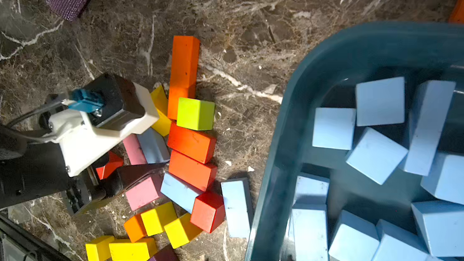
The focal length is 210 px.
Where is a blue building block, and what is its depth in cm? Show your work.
Pixel: (379, 101)
Edges: (379, 80), (382, 124)
Span in pixels = sqrt((382 - 379)^2 + (124 - 80)^2) = 44 px
Real span: about 3.0 cm
Depth = focal length * real span / span in pixels = 210 * 3.0 / 44 = 14.3 cm
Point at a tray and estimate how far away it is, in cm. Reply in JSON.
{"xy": [271, 153], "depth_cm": 15.7}
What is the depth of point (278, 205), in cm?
20.1
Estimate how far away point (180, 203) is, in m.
0.267
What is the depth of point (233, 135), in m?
0.242
